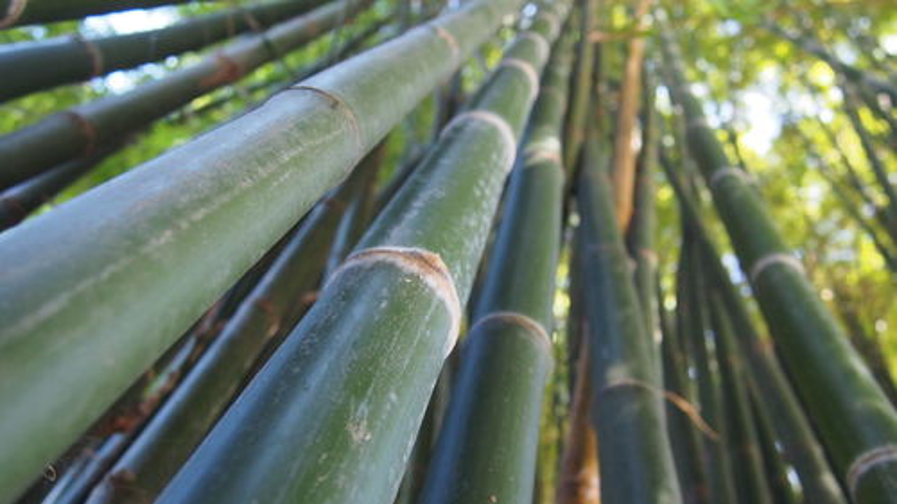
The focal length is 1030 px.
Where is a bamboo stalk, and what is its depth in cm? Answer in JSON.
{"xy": [510, 327], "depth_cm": 221.3}
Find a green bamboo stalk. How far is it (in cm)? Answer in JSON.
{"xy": [644, 216], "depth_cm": 357.2}
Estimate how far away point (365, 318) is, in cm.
164.7
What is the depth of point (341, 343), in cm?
160.6
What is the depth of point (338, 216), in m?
3.279
